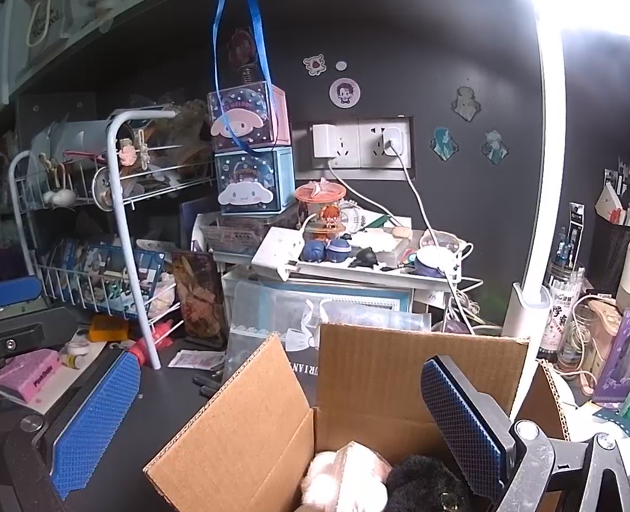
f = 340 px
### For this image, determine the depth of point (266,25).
464 mm.

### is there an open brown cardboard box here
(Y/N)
Y.

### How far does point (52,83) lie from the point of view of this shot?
464 mm.

